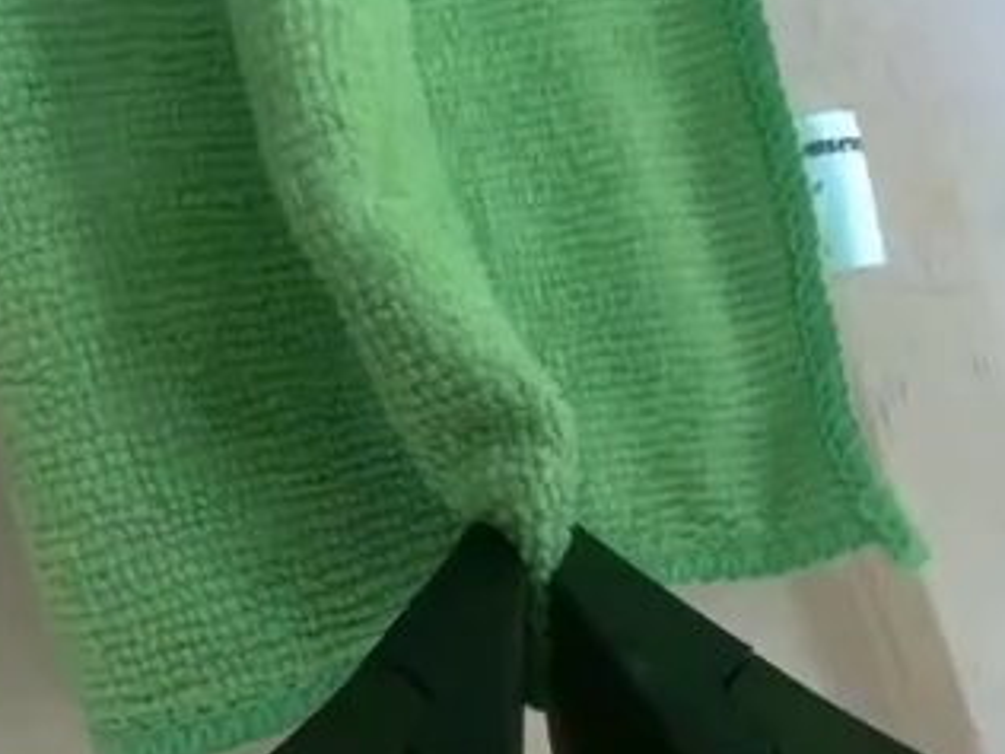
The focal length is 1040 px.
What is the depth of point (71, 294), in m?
0.120
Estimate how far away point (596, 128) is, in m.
0.134
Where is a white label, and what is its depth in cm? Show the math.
Position in the image: (838, 186)
Edge pixels: (826, 114), (857, 270)
Span in the image = √((857 - 826)² + (270 - 114)²) = 159 px
Physical span ≈ 2.2 cm
Distance = focal length · physical span / span in the image = 1040 · 2.2 / 159 = 14.4 cm
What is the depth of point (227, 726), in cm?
12.0
